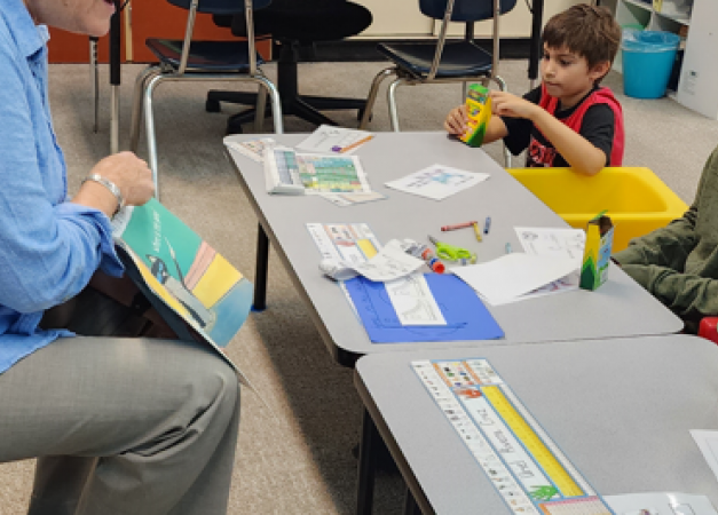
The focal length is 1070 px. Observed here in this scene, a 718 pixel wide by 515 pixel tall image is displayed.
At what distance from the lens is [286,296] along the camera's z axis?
112 inches

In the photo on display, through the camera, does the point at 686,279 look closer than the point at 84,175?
Yes

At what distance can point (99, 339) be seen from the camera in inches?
58.1

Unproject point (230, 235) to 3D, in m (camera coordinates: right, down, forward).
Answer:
(-0.38, -0.07, 3.17)

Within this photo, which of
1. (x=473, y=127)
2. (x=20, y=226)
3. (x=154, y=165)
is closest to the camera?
(x=20, y=226)

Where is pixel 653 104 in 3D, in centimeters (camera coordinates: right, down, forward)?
(130, -68, 472)

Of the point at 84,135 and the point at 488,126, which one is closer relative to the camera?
the point at 488,126

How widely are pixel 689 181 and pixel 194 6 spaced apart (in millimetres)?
1859

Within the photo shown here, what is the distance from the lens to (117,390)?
1408mm

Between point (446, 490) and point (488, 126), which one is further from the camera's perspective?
point (488, 126)

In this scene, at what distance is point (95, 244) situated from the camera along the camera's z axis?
141cm

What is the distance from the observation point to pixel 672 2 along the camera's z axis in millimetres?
4788

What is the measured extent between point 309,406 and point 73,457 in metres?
0.77

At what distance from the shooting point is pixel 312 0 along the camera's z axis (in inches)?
157

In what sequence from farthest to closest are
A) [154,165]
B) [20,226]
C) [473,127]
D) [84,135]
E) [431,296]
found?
[84,135], [154,165], [473,127], [431,296], [20,226]

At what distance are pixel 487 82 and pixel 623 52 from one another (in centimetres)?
146

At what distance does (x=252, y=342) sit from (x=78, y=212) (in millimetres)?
1244

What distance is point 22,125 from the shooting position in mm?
1263

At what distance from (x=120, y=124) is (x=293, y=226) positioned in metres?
2.18

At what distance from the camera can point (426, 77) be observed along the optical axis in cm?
347

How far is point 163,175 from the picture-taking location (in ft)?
11.9

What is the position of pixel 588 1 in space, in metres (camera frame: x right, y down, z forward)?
(1.17, -1.31, 5.40)

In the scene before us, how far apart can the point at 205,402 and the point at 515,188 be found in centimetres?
110
